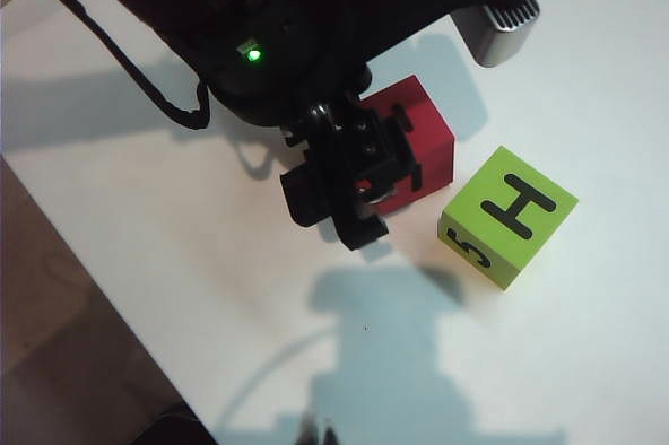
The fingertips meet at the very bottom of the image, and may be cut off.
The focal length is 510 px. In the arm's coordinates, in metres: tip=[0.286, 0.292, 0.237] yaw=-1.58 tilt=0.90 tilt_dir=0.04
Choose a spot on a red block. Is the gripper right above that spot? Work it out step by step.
Red block: pixel (431, 139)
Spot straight below the gripper: (375, 431)
Offset right in the picture ≈ 0.032 m
Offset up in the picture ≈ 0.152 m
Picture right, in the arm's axes = (cos(yaw), sin(yaw)) = (cos(-1.58), sin(-1.58)) = (-0.009, -1.000)
Picture up, in the arm's axes = (-sin(yaw), cos(yaw)) = (1.000, -0.009)
Move = offset right × picture right + offset up × picture up = 0.032 × (-0.009, -1.000) + 0.152 × (1.000, -0.009) = (0.152, -0.033) m
Goal = tip + move = (0.286, 0.292) + (0.152, -0.033) = (0.438, 0.259) m
Distance to move = √(0.152² + (-0.033)²) = 0.156 m
Lined up (within 0.02 m)? 0.156 ≥ 0.02, so no
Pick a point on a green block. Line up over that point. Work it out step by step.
Green block: pixel (509, 208)
Spot straight below the gripper: (375, 431)
Offset right in the picture ≈ 0.072 m
Offset up in the picture ≈ 0.113 m
Picture right, in the arm's axes = (cos(yaw), sin(yaw)) = (cos(-1.58), sin(-1.58)) = (-0.009, -1.000)
Picture up, in the arm's axes = (-sin(yaw), cos(yaw)) = (1.000, -0.009)
Move = offset right × picture right + offset up × picture up = 0.072 × (-0.009, -1.000) + 0.113 × (1.000, -0.009) = (0.112, -0.073) m
Goal = tip + move = (0.286, 0.292) + (0.112, -0.073) = (0.398, 0.219) m
Distance to move = √(0.112² + (-0.073)²) = 0.134 m
Already lined up (within 0.02 m)? 0.134 ≥ 0.02, so no
